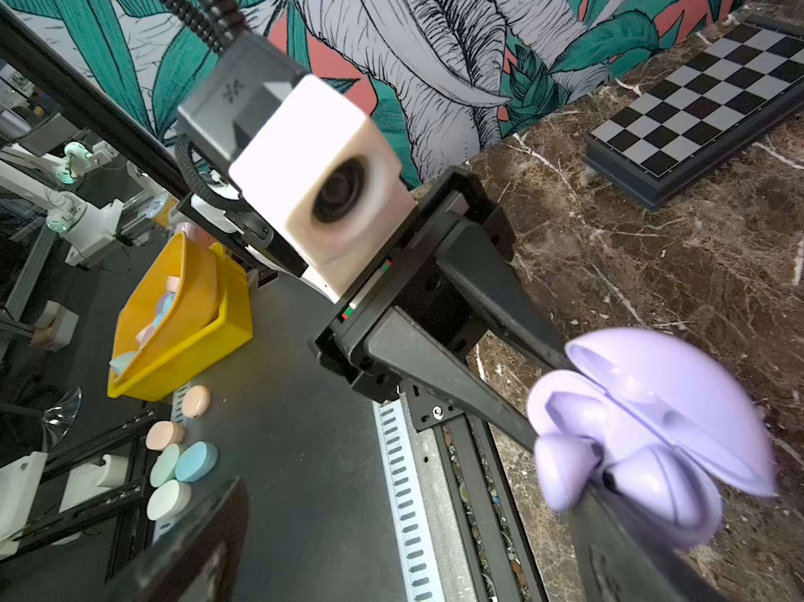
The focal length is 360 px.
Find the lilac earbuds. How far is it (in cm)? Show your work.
Pixel: (653, 483)
Endpoints: (634, 503), (684, 342)
Size in pixels = sqrt((684 - 634)^2 + (503 - 342)^2) = 169 px
True size: about 3.7 cm
Depth = focal length * true size / size in pixels = 360 * 3.7 / 169 = 7.9 cm
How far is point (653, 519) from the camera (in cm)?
8.4
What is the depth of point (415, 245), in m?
0.149
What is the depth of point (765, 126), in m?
0.407
